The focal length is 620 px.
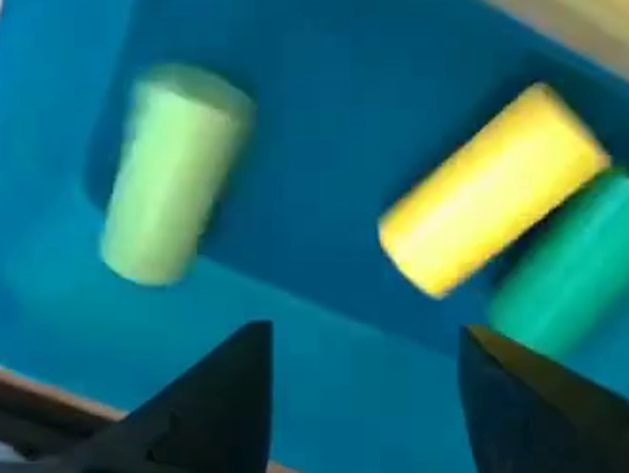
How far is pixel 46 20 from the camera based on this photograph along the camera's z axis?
0.17 metres

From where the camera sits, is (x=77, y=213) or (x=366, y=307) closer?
(x=77, y=213)

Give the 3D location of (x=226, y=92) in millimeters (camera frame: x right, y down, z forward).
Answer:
(-25, -40, 172)

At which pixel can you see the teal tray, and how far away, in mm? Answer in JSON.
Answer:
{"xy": [308, 144], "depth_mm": 191}

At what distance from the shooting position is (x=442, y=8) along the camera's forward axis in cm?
17.0

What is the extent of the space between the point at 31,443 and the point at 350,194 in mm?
153

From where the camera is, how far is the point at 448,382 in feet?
0.78

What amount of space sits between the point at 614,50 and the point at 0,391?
0.24 meters

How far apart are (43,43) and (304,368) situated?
0.454 ft

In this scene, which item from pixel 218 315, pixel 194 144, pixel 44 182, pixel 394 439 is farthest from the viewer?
pixel 394 439

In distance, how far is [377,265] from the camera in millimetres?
213

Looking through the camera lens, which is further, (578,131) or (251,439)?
(578,131)

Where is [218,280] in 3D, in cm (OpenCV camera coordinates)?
(-3.4, 1.5, 21.5)

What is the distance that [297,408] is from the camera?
0.756ft

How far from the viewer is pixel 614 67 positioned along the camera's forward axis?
17.9 cm

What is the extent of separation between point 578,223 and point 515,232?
0.064 ft

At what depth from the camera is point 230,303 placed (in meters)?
0.22

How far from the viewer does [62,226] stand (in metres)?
0.20
